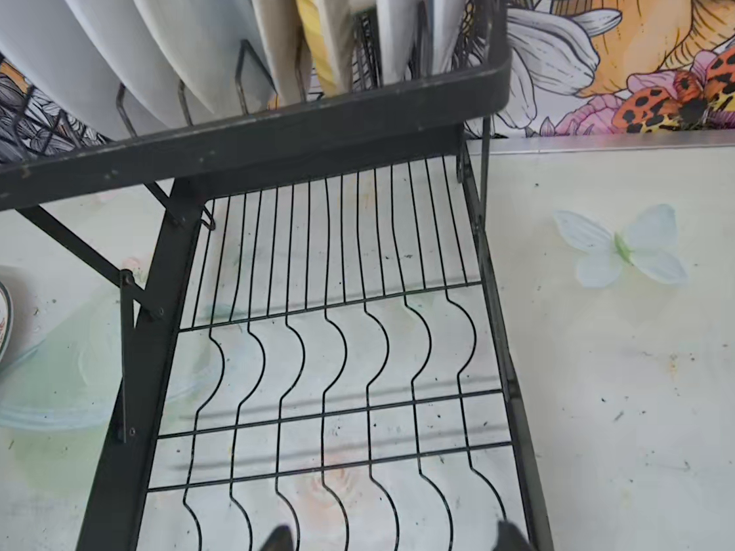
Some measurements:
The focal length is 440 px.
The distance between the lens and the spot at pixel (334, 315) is 38.1 cm.
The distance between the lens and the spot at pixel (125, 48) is 15.4 cm.
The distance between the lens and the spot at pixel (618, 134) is 46.0 cm.
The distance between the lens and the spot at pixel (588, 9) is 38.1 cm.
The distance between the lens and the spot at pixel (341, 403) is 33.9 cm.
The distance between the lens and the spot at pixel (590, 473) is 29.6 cm.
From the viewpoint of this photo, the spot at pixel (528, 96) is 45.7 cm away.
